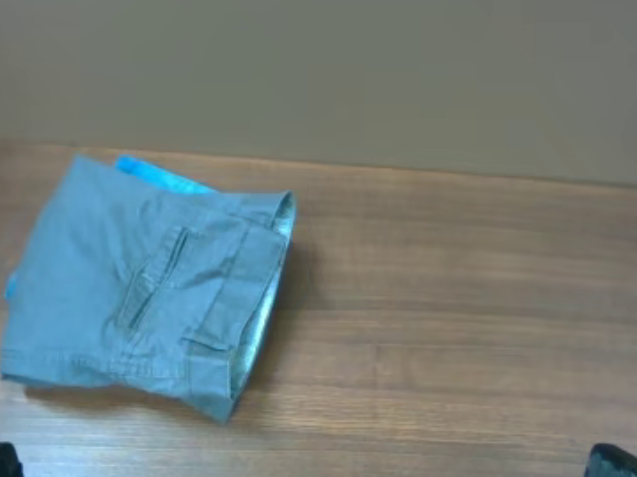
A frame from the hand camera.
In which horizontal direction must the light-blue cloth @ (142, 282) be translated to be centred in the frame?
right
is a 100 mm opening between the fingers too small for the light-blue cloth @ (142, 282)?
yes
